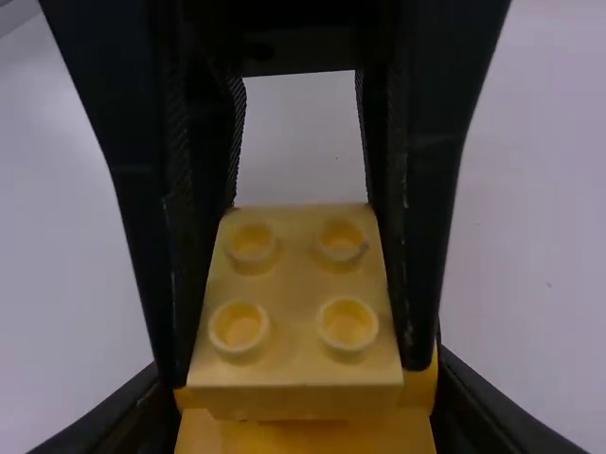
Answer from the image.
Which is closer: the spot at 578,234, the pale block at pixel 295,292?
pale block at pixel 295,292

